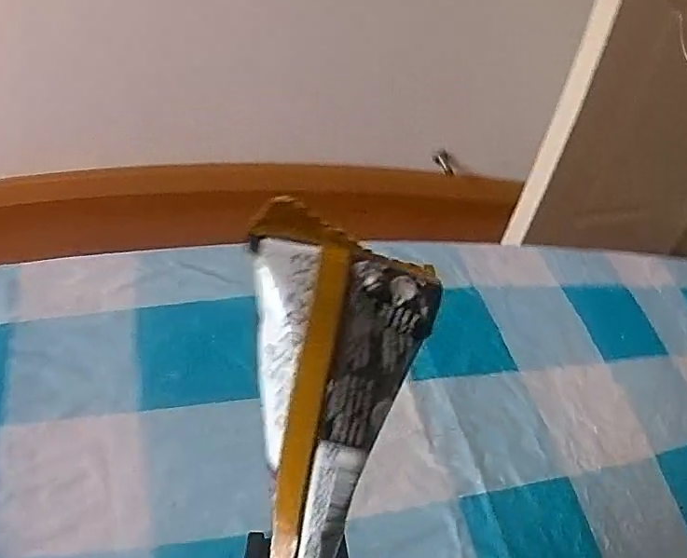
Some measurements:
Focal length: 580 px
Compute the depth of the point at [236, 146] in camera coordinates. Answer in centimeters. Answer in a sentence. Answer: The estimated depth of the point at [236, 146] from the camera is 131.8 centimetres.
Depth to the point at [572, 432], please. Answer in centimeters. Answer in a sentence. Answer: The distance between the lens and the point at [572, 432] is 24.1 centimetres.
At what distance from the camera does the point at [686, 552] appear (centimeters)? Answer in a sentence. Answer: The distance between the lens and the point at [686, 552] is 20.3 centimetres.
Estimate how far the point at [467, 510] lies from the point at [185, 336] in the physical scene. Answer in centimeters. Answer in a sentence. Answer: The point at [467, 510] lies at a distance from the point at [185, 336] of about 13.7 centimetres.
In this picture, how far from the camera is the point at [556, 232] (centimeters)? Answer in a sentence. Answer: In camera coordinates, the point at [556, 232] has a depth of 115.4 centimetres.
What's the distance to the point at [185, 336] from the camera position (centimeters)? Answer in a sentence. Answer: The point at [185, 336] has a depth from the camera of 23.9 centimetres.
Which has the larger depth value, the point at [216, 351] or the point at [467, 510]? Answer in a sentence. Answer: Of the two, the point at [216, 351] and the point at [467, 510], the farther is the point at [216, 351].
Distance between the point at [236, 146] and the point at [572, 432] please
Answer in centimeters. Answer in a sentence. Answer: A string stretched from the point at [236, 146] to the point at [572, 432] would measure 119.6 centimetres.
